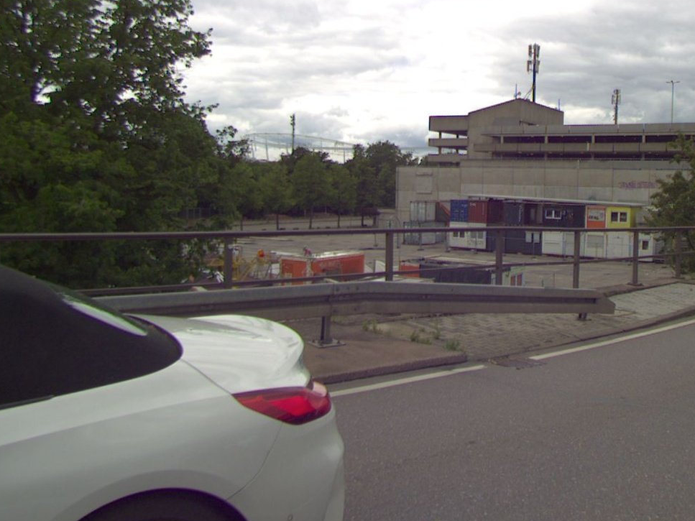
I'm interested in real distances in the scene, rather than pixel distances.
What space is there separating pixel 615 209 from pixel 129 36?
6522cm

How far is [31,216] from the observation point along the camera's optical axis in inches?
602

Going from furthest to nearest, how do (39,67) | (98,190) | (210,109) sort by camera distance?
(210,109) > (39,67) > (98,190)

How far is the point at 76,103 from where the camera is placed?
17.8 meters

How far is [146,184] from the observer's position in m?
16.9

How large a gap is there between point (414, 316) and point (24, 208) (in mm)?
9171

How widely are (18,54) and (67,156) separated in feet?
10.2

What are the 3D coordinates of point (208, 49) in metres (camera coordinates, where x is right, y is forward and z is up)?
(-3.42, 17.96, 5.09)

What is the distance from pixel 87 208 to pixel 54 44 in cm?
636

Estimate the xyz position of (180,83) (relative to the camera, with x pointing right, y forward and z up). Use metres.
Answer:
(-4.16, 18.18, 4.30)

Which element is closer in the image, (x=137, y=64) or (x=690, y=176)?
(x=137, y=64)

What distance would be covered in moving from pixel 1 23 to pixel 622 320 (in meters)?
14.3

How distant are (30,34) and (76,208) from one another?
4.82m

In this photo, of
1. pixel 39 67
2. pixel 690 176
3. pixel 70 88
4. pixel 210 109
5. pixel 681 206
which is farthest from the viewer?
pixel 690 176

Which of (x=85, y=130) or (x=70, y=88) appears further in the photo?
(x=70, y=88)

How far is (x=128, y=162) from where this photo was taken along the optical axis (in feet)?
60.7

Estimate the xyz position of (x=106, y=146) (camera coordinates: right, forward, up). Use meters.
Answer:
(-5.50, 16.93, 2.56)

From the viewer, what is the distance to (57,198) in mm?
14689

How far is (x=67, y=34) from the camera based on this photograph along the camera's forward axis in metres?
17.5

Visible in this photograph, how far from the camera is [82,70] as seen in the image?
51.3 ft

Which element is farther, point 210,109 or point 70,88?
point 210,109

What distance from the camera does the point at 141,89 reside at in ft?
66.1

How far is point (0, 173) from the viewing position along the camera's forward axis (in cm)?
1608
